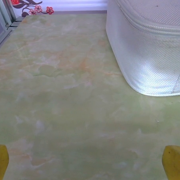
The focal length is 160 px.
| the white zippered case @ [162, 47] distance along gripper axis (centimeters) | 9 |
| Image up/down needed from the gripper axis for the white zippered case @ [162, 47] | up |
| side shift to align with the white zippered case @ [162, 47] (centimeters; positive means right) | 7 |
